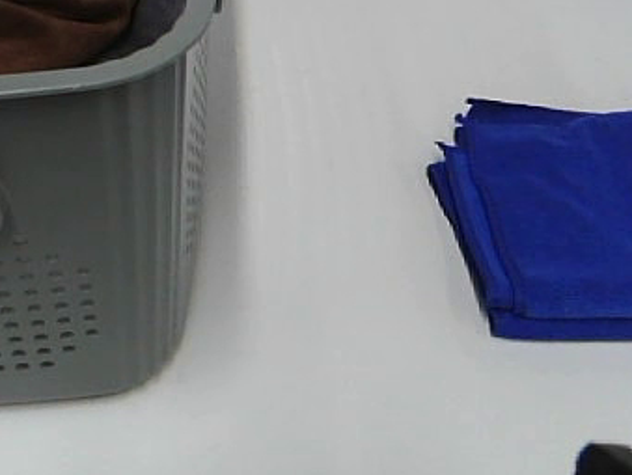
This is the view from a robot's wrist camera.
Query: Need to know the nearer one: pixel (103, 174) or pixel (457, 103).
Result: Pretty sure it's pixel (103, 174).
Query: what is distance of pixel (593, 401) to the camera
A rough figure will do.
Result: I'd estimate 43 cm.
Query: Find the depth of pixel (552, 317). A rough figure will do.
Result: Roughly 44 cm.
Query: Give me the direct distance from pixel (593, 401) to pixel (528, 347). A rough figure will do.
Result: The distance is about 4 cm.
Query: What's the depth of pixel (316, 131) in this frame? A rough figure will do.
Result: Pixel (316, 131) sits about 54 cm away.
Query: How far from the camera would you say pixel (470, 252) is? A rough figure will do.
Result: About 47 cm from the camera.
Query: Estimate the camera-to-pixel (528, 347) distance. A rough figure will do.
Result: The depth is 45 cm.
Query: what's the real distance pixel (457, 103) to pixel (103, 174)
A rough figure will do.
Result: I get 32 cm.
